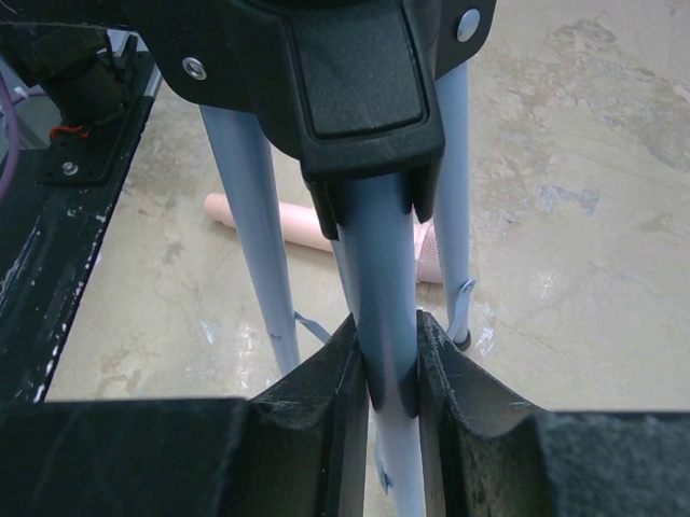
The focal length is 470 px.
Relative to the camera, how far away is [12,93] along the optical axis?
1.870 feet

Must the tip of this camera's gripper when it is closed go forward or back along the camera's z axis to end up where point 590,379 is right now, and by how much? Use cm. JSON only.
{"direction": "forward", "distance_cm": 18.9}

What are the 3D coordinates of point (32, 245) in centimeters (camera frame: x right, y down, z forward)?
(-28.4, -1.2, 45.9)

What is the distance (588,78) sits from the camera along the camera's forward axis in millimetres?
499

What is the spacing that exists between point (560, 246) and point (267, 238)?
331mm

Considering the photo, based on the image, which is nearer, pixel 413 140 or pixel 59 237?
pixel 413 140

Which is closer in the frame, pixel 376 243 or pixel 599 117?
pixel 376 243

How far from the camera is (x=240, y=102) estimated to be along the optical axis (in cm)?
9.8

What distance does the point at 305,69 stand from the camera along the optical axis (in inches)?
2.85

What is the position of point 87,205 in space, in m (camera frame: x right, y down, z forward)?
(-0.246, -0.051, 0.480)

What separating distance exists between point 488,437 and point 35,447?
0.034 metres

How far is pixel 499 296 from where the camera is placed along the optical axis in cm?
38.1

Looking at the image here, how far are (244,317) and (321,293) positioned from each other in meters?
0.067

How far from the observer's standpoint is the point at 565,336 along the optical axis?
0.356 meters

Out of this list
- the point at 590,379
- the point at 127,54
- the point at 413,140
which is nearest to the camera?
the point at 413,140

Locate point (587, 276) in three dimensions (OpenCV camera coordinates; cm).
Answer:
(20.7, 1.5, 38.0)

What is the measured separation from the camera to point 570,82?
19.67 inches

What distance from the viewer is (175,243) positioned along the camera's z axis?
448mm

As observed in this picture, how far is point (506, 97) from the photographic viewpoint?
1.631 feet

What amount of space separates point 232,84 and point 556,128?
45.4 centimetres

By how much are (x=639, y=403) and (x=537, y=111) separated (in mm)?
310

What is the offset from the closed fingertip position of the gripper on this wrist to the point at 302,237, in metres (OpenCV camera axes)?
(-0.050, -0.046, 0.261)

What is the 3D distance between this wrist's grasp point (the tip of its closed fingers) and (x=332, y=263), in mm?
271

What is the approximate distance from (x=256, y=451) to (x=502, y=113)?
0.512 meters

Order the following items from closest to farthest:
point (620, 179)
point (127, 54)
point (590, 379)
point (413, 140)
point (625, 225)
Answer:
point (413, 140), point (590, 379), point (625, 225), point (620, 179), point (127, 54)

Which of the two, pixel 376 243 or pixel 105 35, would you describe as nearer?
pixel 376 243

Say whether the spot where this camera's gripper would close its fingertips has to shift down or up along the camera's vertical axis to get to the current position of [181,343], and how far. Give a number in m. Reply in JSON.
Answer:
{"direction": "down", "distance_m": 0.041}
